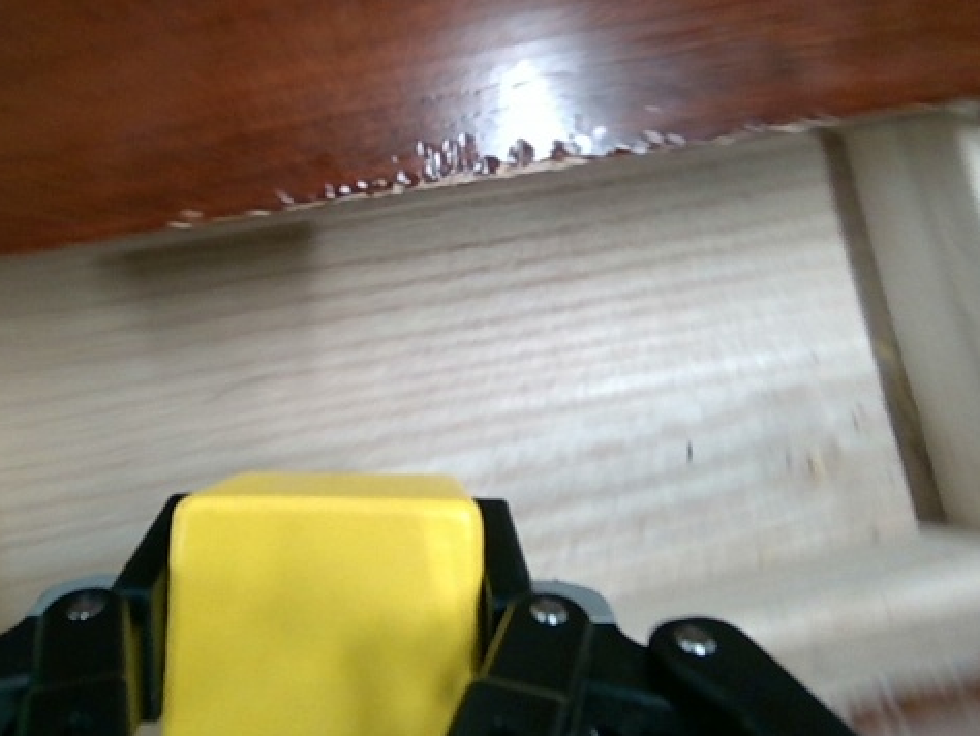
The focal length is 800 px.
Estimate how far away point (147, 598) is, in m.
0.127
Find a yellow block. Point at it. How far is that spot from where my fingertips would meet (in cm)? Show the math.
Where the fingertips would meet: pixel (343, 542), depth ≈ 16.4 cm
Yellow block: pixel (323, 590), depth ≈ 12.8 cm
Forward = object depth - fingertip depth = 12.8 - 16.4 = -3.6 cm
Right of the fingertips ≈ -0.1 cm
Down from the fingertips ≈ -0.5 cm
Distance = √(forward² + right² + down²) = √((-3.6)² + (-0.1)² + (-0.5)²) = 3.6 cm
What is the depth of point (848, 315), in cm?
27.2
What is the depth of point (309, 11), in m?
0.191
